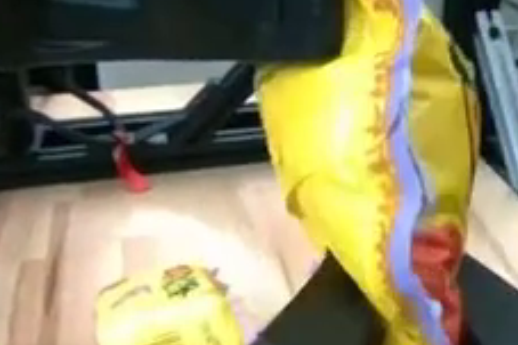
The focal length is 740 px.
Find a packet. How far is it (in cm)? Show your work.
Pixel: (370, 115)
Edges: (286, 194), (478, 135)
Size in the image = √((478 - 286)² + (194 - 135)²) = 201 px
Actual size ≈ 2.5 cm
Depth = focal length × actual size / size in the image = 740 × 2.5 / 201 = 9.2 cm
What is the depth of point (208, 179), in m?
0.541
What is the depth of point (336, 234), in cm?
8.7
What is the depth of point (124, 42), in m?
0.119
